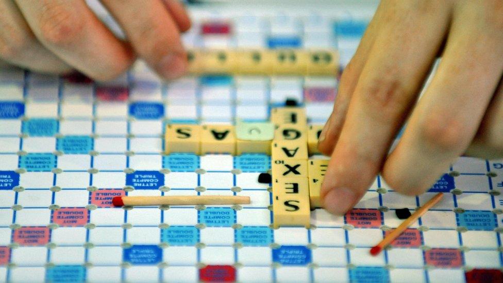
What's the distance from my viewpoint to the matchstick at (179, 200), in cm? 32.8 centimetres
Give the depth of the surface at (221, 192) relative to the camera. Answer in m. 0.334 metres
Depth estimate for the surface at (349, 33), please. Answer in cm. 40.8 centimetres
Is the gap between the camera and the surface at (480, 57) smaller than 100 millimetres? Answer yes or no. No
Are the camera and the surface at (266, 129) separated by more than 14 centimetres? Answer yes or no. Yes
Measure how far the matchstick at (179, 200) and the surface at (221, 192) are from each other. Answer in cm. 1.6 centimetres
